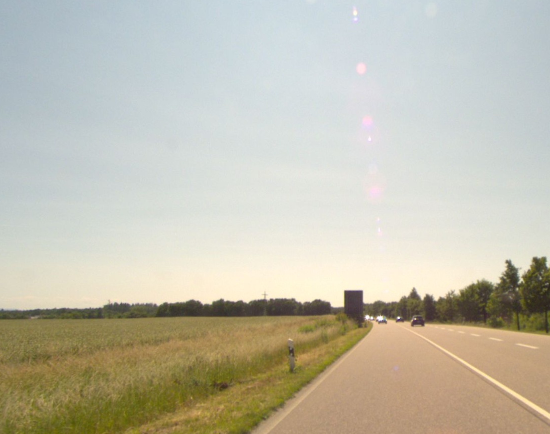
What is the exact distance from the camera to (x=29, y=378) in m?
14.4

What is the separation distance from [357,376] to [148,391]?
5.18 m

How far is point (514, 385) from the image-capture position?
8.60 m

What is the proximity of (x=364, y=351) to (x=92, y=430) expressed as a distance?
15004 mm

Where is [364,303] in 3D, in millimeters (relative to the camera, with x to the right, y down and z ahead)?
(12972, 12241, 65041)

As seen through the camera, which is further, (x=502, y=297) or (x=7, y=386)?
(x=502, y=297)

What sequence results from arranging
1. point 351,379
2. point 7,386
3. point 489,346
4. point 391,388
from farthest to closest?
point 489,346, point 7,386, point 351,379, point 391,388

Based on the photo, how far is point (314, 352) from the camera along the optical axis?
20.9 m

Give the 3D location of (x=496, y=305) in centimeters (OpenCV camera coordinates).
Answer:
(3009, 1141, 5705)

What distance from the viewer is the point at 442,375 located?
10.9m

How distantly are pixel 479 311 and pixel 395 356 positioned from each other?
5803 centimetres

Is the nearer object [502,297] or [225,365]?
[225,365]

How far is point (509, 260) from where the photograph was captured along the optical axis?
50.5 m

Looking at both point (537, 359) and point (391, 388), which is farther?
point (537, 359)

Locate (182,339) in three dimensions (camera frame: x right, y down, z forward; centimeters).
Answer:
(-489, 675, 2624)

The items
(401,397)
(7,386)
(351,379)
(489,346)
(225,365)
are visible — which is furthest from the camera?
(489,346)

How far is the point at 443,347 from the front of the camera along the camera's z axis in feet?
63.9

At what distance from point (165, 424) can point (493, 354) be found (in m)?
12.5

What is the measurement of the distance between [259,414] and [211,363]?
7.06 metres

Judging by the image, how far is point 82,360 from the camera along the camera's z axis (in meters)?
18.3

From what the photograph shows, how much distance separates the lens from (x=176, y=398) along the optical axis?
9.49 meters

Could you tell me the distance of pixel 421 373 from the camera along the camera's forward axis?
37.8 feet

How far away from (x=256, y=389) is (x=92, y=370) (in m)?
7.86
